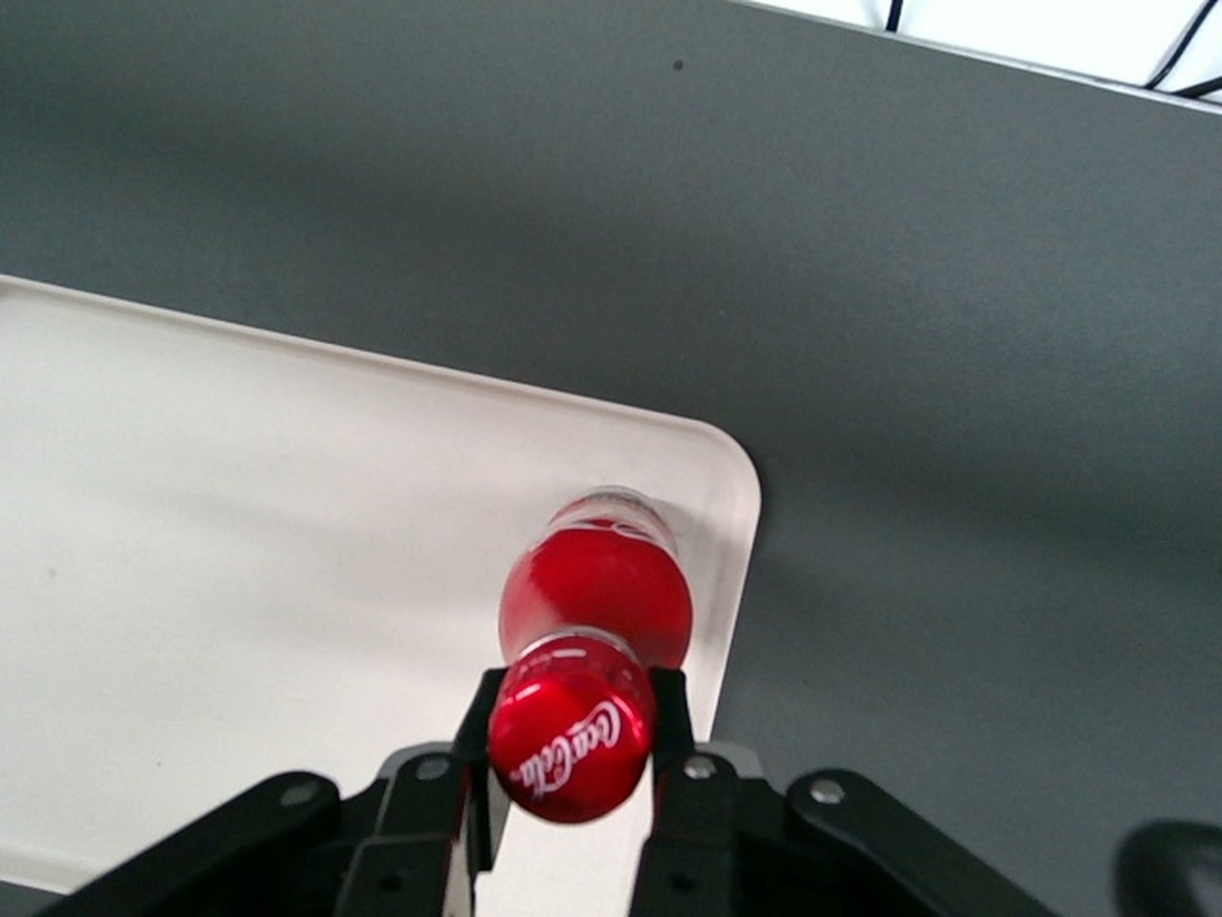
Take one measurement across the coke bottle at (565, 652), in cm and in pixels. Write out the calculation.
Actual size ≈ 4.2 cm
Edges: (502, 646), (681, 663)
Size in the image = √((681 − 502)² + (663 − 646)²) = 180 px
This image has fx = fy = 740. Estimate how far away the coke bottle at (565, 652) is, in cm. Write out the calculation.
Distance from the camera = focal length × actual size ÷ size in the image = 740 × 4.2 ÷ 180 = 17.3 cm
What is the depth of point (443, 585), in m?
0.321
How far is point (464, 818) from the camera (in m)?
0.105
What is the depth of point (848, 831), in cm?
9.3
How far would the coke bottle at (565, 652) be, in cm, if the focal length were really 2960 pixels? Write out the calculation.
Distance from the camera = focal length × actual size ÷ size in the image = 2960 × 4.2 ÷ 180 = 69.1 cm
